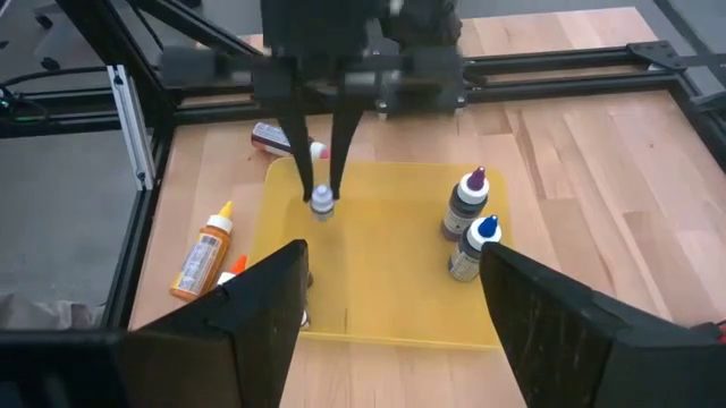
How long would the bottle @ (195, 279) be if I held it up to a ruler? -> 114mm
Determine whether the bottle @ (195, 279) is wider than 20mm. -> Yes
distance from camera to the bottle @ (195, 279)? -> 379mm
